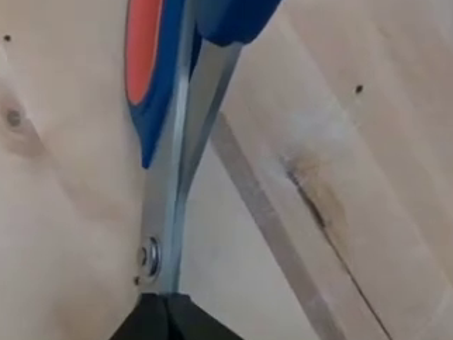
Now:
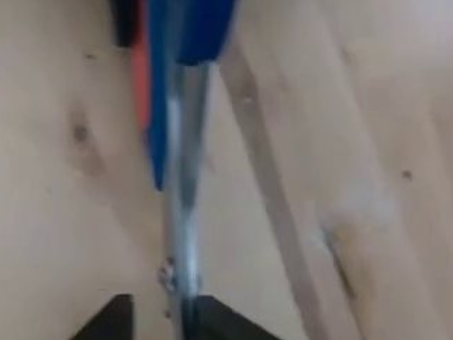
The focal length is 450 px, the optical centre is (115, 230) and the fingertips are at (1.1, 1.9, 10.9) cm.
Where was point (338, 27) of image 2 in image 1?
out of view
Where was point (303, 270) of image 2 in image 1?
[268, 209]
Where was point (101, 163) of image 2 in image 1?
[41, 143]
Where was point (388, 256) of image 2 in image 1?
[354, 176]
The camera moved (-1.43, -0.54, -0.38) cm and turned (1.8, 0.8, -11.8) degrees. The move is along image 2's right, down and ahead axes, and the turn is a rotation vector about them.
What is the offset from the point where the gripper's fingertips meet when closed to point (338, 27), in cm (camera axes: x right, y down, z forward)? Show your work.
Same point in image 1: out of view, so can't triangulate
Estimated depth ≈ 16.0 cm
Right of the camera = (x − centre x) × depth ÷ focal length = (338 − 115) × 16.0 ÷ 450 = 7.9 cm
Down from the camera = (y − centre y) × depth ÷ focal length = (27 − 230) × 16.0 ÷ 450 = -7.2 cm
Offset = (right, down, depth) − fingertips = (7.9, -7.2, 16.0) − (1.1, 1.9, 10.9) = (6.8, -9.1, 5.1) cm
Would the fingertips close on that exact spot? no
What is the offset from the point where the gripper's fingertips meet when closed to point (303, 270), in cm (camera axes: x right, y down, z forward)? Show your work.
Same point in image 1: (268, 209)
Lens distortion: small
With the camera's turn undone = (268, 209) rotated by (-1.8, -0.8, 11.8) degrees = (261, 254)
Disparity in x = 261 − 303 = -42 px
Pixels from centre = 261 − 115 = 146 px
Depth = (focal length × move right − pixels from centre × move ahead) ÷ disparity = (450 × (-1.43) − 146 × (-0.38)) ÷ (-42) = (-643.5 − (-55.48)) ÷ (-42) = -588.02 ÷ (-42) = 14.0 cm
Right of the camera = (x − centre x) × depth ÷ focal length = (303 − 115) × 14.0 ÷ 450 = 5.8 cm
Down from the camera = (y − centre y) × depth ÷ focal length = (270 − 230) × 14.0 ÷ 450 = 1.2 cm
Offset = (right, down, depth) − fingertips = (5.8, 1.2, 14.0) − (1.1, 1.9, 10.9) = (4.7, -0.7, 3.1) cm
Would the fingertips close on that exact spot? no
